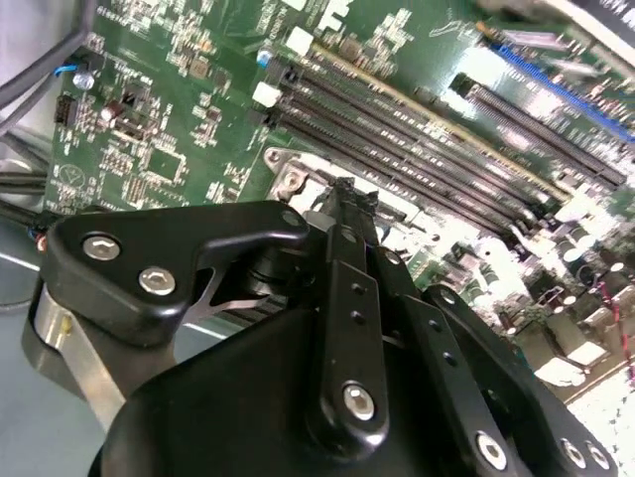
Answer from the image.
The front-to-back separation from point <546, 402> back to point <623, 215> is 11.1 cm.
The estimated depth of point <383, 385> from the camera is 6.8 cm.
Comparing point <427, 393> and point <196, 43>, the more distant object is point <196, 43>.
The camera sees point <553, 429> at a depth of 7.9 cm.
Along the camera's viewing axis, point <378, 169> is 18.6 cm out.
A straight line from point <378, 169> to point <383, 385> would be 13.2 cm long.
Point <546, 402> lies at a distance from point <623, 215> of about 16.0 cm.
